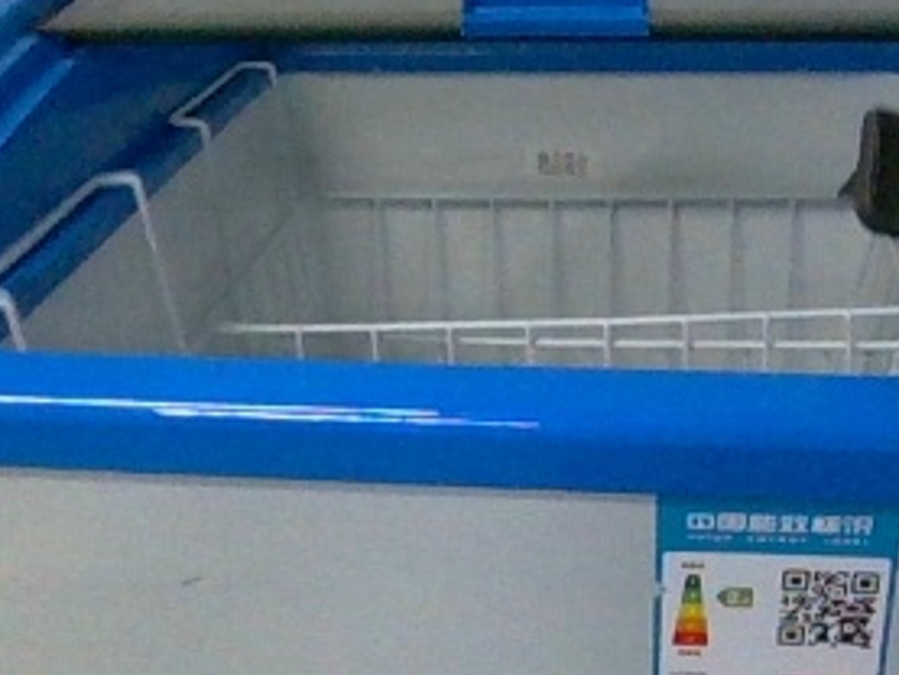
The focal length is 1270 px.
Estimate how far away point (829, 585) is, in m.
0.361
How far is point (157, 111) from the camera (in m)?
0.689
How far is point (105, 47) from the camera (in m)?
0.620
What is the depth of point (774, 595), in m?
0.364
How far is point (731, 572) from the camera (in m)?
0.363
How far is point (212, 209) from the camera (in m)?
0.735
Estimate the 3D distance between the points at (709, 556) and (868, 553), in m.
0.044
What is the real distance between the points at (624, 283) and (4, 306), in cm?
51.3
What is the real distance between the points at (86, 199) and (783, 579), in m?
0.360
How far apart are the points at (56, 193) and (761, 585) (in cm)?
36.4
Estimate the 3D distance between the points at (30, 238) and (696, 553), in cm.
31.4
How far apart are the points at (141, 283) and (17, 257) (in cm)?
12.1
